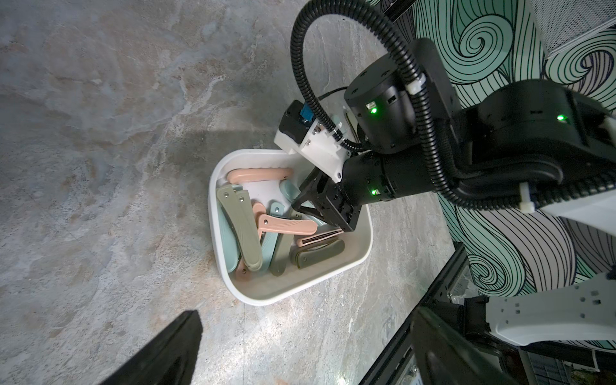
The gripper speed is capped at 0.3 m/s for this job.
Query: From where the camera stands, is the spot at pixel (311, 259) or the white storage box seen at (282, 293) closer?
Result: the white storage box seen at (282, 293)
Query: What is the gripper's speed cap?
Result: The gripper's speed is capped at 0.3 m/s.
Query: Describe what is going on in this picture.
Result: A black robot arm with a gripper reaches into a white bin holding pink, green and blue items. The bin sits on a grey, stone-patterned surface. A green, black and white swirl pattern is visible at the upper right, and dark gripper fingers show at the bottom edge.
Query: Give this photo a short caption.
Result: Robot gripper reaching into a bin of pastel items
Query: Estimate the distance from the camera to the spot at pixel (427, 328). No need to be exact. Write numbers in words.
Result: eight centimetres
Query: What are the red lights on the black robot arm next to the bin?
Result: The lights are green, not red.
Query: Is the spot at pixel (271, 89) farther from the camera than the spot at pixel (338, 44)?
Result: no
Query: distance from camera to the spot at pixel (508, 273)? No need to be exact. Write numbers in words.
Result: sixty-four centimetres
